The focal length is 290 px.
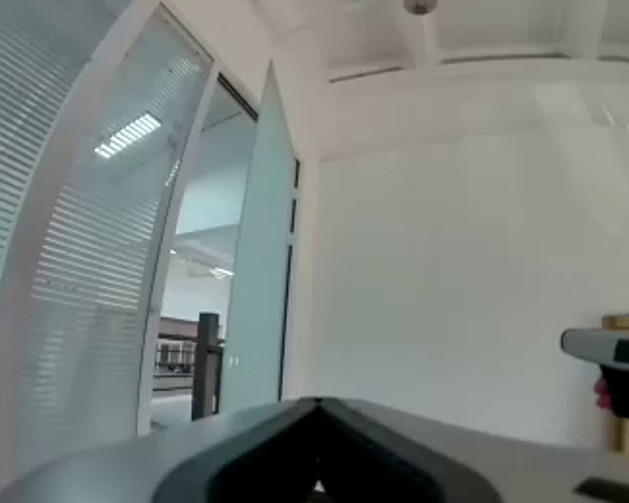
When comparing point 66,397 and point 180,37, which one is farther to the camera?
point 180,37

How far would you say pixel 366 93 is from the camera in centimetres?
240.4

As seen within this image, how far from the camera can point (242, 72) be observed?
142.2 centimetres

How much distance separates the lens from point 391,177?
1.998m

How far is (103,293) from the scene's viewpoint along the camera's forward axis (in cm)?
77.1

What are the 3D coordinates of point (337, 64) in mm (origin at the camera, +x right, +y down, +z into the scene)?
(223, -1867, 2623)

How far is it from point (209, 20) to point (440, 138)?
5.460 feet

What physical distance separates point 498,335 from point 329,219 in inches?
52.15

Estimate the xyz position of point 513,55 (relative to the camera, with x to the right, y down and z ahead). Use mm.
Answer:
(1749, -1754, 1990)

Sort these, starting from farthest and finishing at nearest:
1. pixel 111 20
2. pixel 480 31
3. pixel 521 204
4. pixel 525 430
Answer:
1. pixel 480 31
2. pixel 521 204
3. pixel 525 430
4. pixel 111 20

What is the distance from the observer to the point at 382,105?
2.295m

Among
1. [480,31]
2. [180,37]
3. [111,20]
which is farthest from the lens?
[480,31]

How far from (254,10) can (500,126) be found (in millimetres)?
1861

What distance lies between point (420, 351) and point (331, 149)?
1653 mm

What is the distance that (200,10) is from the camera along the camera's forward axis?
1.118 meters

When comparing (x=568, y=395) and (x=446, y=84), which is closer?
(x=568, y=395)

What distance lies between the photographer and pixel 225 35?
1.292 m

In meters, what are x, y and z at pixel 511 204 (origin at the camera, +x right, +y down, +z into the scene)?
(1.242, -0.304, 1.617)

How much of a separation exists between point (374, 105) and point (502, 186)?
4.181ft

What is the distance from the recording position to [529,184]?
160.7cm

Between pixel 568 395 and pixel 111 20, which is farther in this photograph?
pixel 568 395

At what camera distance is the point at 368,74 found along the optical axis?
8.192 feet

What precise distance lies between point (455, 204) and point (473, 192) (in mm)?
144
